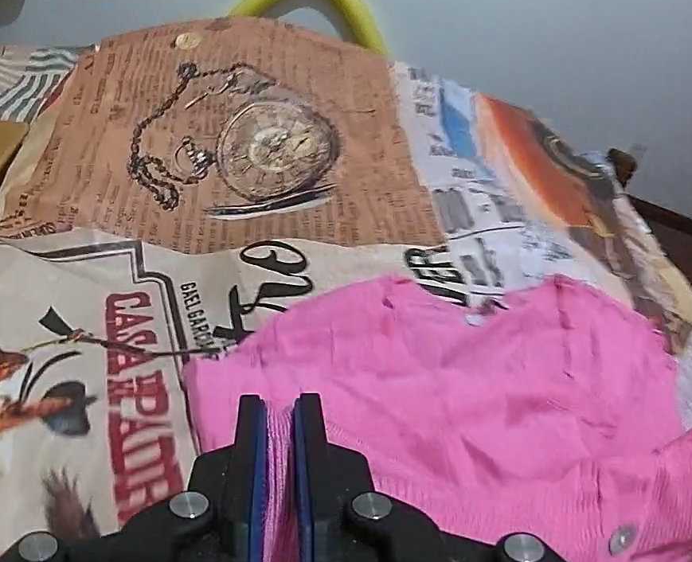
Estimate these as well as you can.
Pixel <521, 66> appears at a camera distance of 137.7 cm.
The distance from the camera to pixel <198, 396> comes out to 25.5 cm.
Pixel <70, 14> lies at a distance from pixel <521, 66> of about 138.9 cm.
distance from pixel <198, 396> to pixel <125, 158> is roughly 30.1 cm
The nearer to the camera, of pixel <242, 353> and pixel <70, 14>, is pixel <242, 353>.
In the comparison between pixel <602, 393> and pixel <125, 158>, the closer to the camera is pixel <602, 393>.
